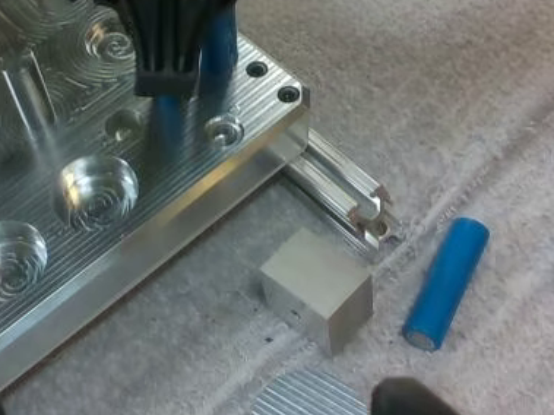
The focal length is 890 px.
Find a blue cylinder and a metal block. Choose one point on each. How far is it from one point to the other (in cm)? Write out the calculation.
Blue cylinder: at (462, 249), depth ≈ 41.5 cm
Metal block: at (319, 290), depth ≈ 38.6 cm
Gap across the image ≈ 7.3 cm
Depth gap = 41.5 - 38.6 = 2.9 cm
Total distance = sqrt(gap across the image^2 + depth gap^2) = sqrt(7.3^2 + 2.9^2) = 7.9 cm
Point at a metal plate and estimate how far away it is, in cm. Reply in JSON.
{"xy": [5, 192], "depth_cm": 41.4}
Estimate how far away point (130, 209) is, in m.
0.402
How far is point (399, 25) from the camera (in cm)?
51.1
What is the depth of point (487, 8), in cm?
51.0
